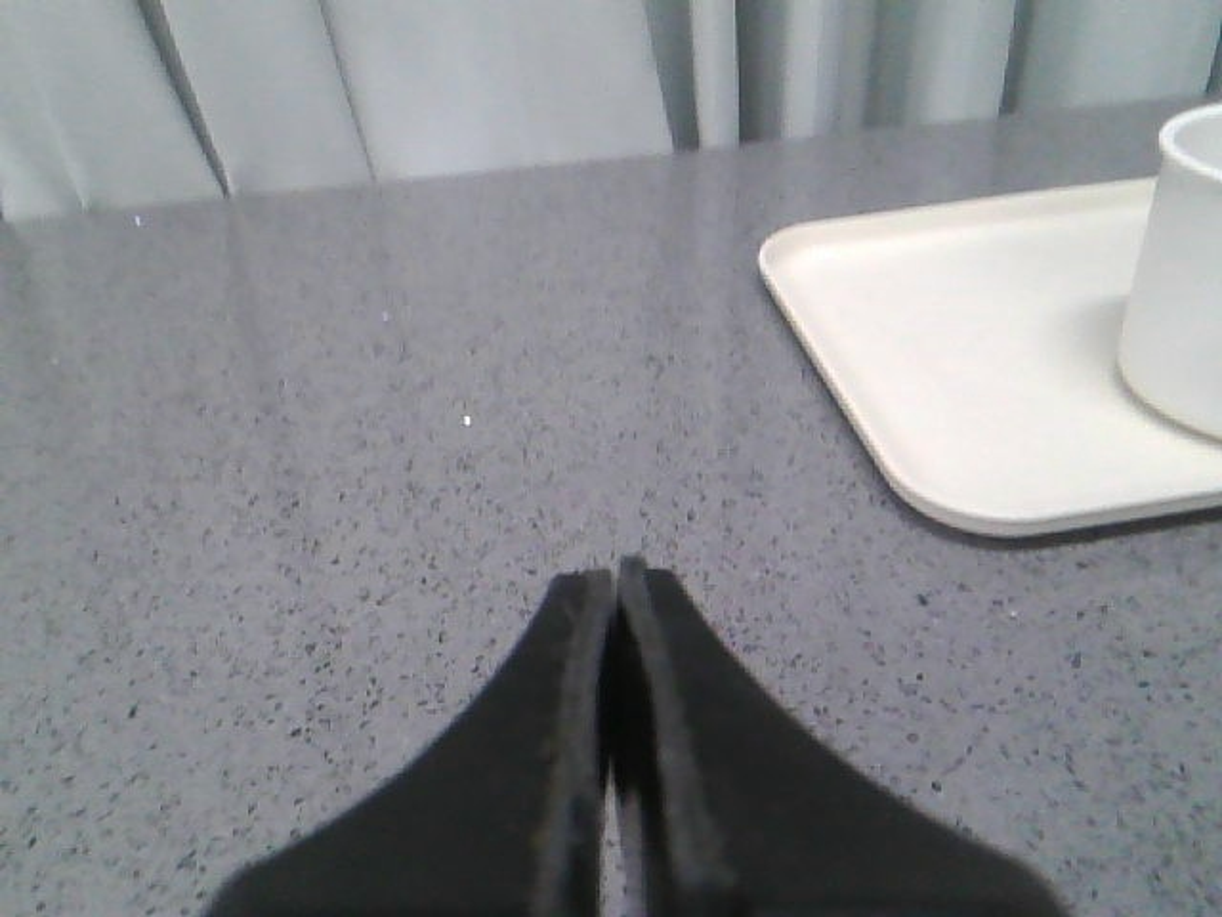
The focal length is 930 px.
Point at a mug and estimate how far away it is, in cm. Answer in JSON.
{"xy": [1173, 314], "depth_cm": 31.2}
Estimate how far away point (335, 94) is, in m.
0.541
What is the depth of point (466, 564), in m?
0.291
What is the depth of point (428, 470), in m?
0.332
